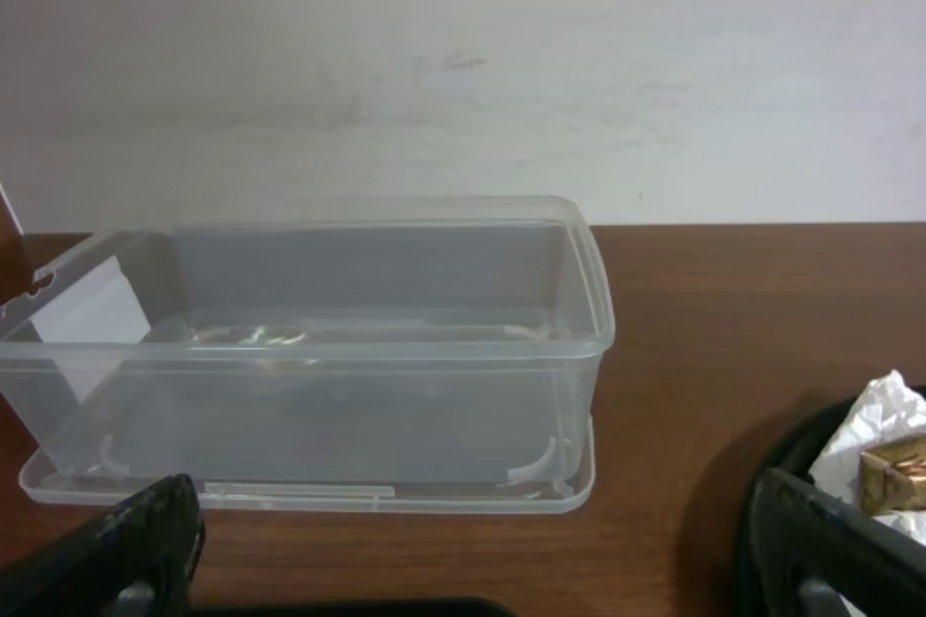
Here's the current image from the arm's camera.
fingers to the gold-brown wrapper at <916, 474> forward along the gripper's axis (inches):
5.3
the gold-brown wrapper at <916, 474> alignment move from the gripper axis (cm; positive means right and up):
+20.7, -11.8
